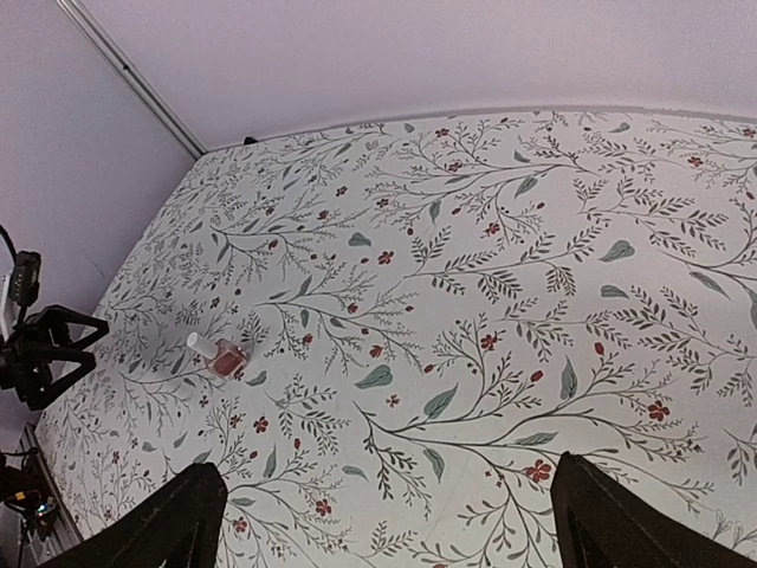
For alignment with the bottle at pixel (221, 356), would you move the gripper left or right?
left
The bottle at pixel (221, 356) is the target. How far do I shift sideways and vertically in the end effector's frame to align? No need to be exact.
left: 16 cm and down: 14 cm
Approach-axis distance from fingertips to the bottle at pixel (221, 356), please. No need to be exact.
about 25 cm
